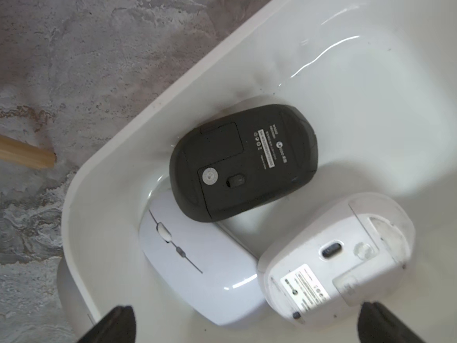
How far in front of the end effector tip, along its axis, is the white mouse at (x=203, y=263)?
approx. 6.9 cm
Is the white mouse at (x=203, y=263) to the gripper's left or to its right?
left
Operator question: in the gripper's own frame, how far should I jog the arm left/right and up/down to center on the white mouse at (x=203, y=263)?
3.0 cm left; 5.0 cm down
